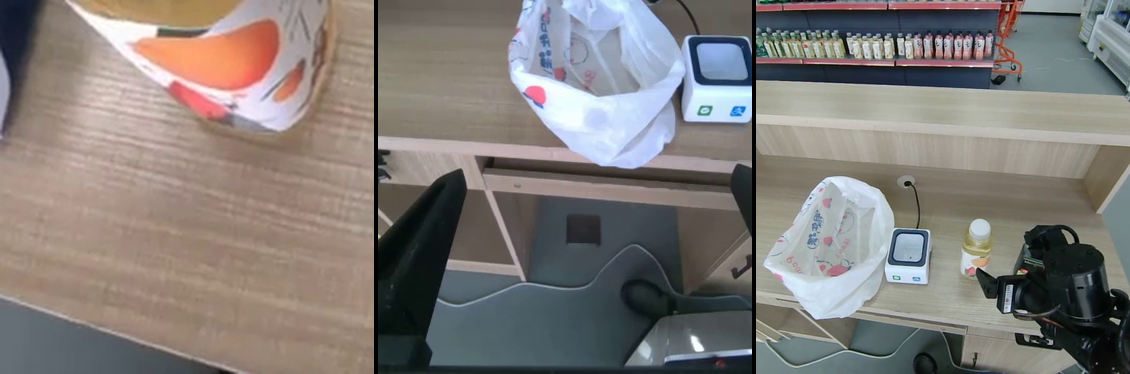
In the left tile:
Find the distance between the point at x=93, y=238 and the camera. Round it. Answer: Around 0.29 m
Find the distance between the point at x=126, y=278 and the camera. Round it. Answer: Around 0.28 m
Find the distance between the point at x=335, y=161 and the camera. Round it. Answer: Around 0.27 m
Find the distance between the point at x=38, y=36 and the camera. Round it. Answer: Around 0.32 m
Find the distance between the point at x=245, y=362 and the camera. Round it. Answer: Around 0.26 m
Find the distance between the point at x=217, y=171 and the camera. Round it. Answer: Around 0.28 m
